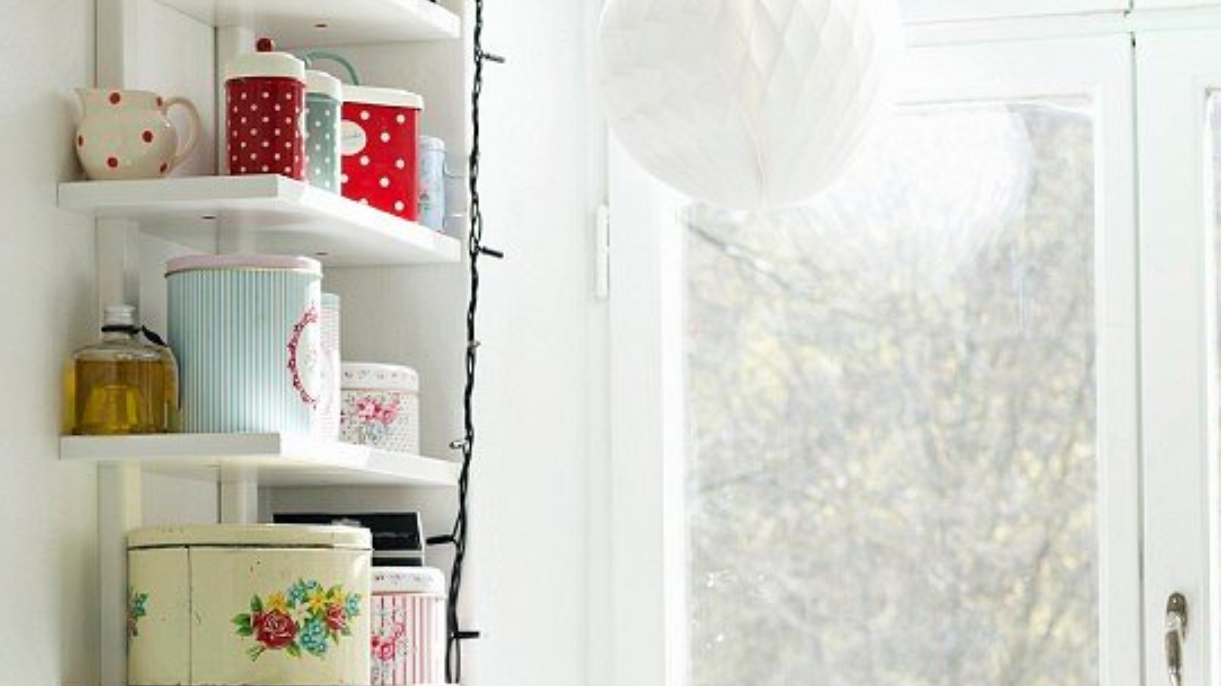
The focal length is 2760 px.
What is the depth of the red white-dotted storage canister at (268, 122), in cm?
232.6
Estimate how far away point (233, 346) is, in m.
2.29
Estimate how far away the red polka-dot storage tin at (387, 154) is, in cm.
252.1
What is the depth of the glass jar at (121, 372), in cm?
229.3
